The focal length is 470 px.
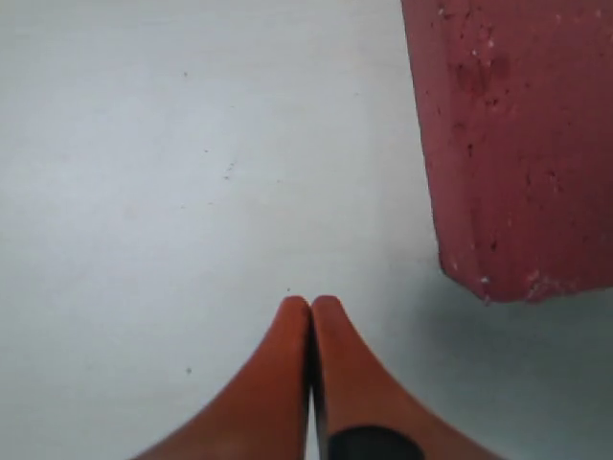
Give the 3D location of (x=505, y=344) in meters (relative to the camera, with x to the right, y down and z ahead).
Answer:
(0.075, 0.050, 0.177)

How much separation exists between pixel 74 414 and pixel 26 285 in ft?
0.178

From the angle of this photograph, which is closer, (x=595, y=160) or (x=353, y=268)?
(x=595, y=160)

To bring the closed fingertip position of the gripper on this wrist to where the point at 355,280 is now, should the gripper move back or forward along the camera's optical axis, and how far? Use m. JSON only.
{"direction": "forward", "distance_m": 0.060}

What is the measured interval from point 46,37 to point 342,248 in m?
0.142

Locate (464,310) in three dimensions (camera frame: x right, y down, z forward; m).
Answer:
(0.060, 0.038, 0.178)

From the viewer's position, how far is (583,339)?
0.575 ft

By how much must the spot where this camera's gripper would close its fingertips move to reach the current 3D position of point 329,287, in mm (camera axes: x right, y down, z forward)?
(8, -2, 61)

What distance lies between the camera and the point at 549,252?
12.5 centimetres

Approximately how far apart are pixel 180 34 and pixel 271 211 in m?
0.077

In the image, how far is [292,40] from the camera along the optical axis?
0.181 metres

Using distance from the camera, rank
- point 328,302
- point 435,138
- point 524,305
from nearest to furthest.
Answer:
point 328,302 < point 435,138 < point 524,305

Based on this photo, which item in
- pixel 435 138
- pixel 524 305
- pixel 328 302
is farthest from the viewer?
pixel 524 305

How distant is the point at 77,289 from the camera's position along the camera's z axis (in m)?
0.187

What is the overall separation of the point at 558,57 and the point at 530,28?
0.011m

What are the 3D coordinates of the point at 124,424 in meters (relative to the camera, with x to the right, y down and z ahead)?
(-0.070, 0.084, 0.186)

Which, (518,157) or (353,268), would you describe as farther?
(353,268)

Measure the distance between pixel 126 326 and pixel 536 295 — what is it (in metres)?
0.146

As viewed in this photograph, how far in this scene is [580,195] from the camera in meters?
0.124

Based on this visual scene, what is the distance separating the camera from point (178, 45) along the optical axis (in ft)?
0.602

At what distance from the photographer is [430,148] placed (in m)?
0.163

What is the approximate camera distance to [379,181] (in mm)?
179

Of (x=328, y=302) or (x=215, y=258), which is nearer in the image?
(x=328, y=302)

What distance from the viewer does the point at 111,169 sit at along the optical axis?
0.186 m

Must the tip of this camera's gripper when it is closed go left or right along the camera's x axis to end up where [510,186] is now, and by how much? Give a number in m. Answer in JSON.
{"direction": "right", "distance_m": 0.052}

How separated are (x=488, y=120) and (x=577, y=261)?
44 mm

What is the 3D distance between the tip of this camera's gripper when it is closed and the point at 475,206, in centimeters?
5.5
